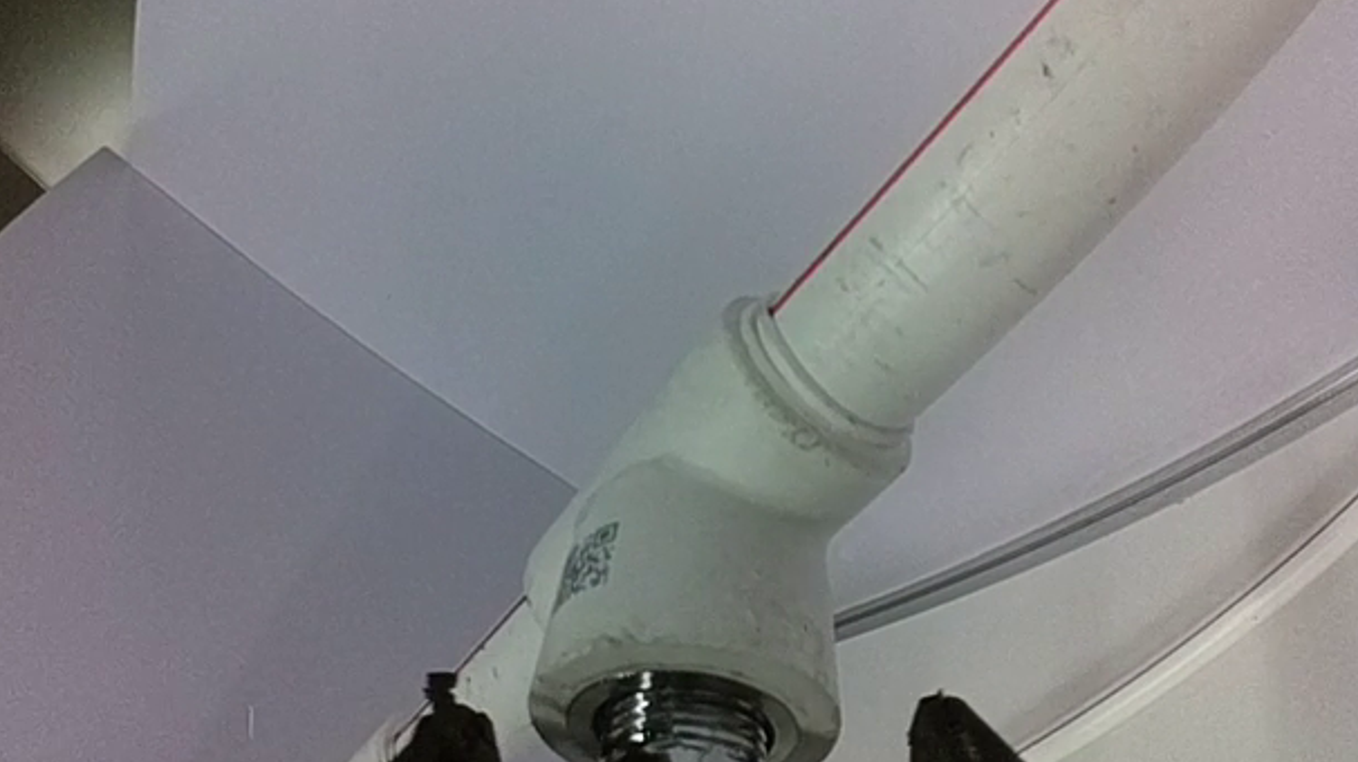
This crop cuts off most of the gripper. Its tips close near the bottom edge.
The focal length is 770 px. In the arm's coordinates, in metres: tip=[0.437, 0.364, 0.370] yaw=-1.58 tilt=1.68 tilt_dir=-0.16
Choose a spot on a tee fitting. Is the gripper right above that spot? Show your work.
Tee fitting: at (682, 581)
Spot straight below the gripper: below the picture
Error right in the picture ≈ 0.017 m
Error up in the picture ≈ 0.002 m
Picture right, in the arm's axes = (cos(yaw), sin(yaw)) = (cos(-1.58), sin(-1.58)) = (-0.009, -1.000)
Picture up, in the arm's axes = (-sin(yaw), cos(yaw)) = (1.000, -0.009)
Move = error right · picture right + error up · picture up = 0.017 · (-0.009, -1.000) + 0.002 · (1.000, -0.009) = (0.002, -0.017) m
Target = tip + move = (0.437, 0.364) + (0.002, -0.017) = (0.439, 0.347) m
Distance to move = √(0.002² + (-0.017)²) = 0.017 m
Lined up (within 0.02 m)? 0.017 < 0.02, so yes
